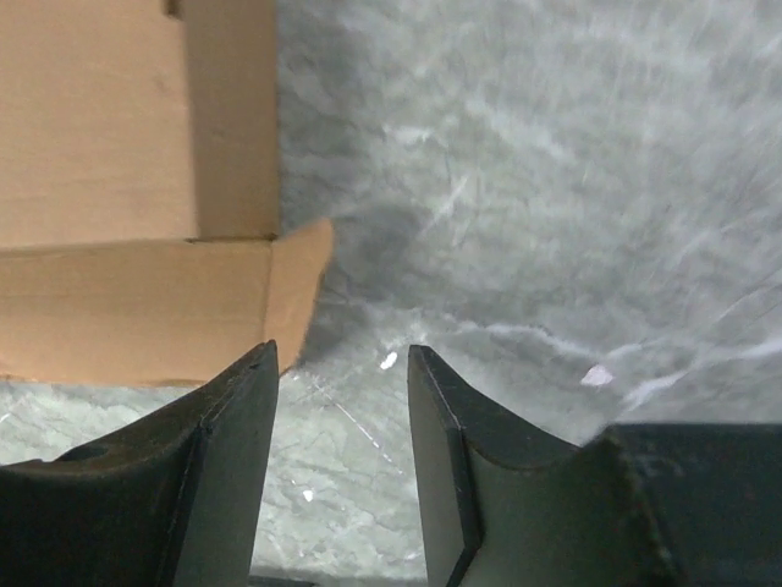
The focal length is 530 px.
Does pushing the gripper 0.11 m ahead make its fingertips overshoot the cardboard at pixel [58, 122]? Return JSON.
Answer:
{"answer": true}
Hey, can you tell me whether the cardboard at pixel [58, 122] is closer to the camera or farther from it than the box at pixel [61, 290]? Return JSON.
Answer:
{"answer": "closer"}
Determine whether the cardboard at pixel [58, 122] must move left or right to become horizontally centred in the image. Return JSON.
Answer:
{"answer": "right"}
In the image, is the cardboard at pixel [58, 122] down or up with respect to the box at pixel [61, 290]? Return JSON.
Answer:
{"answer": "up"}
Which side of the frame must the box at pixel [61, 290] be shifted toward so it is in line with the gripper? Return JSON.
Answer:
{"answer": "right"}
